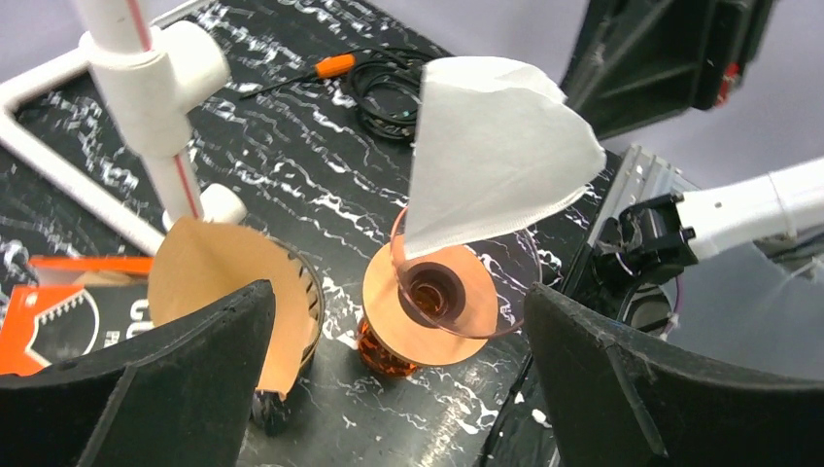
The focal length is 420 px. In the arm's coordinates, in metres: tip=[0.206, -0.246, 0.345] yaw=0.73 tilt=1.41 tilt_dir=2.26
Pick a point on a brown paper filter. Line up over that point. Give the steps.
Brown paper filter: at (216, 257)
Spot straight below the gripper: (323, 413)
Error right in the image: about -0.099 m
Error up in the image: about 0.079 m
Image right, in the arm's axes = (cos(yaw), sin(yaw)) = (cos(0.73), sin(0.73)) = (0.745, 0.667)
Image up, in the arm's axes = (-sin(yaw), cos(yaw)) = (-0.667, 0.745)
Move = error right * image right + error up * image up = -0.099 * (0.745, 0.667) + 0.079 * (-0.667, 0.745) = (-0.126, -0.007) m
Goal = tip + move = (0.206, -0.246) + (-0.126, -0.007) = (0.080, -0.253) m
Distance to move = sqrt((-0.126)^2 + (-0.007)^2) = 0.126 m
Lined up before the move (within 0.02 m)? 0.126 >= 0.02, so no
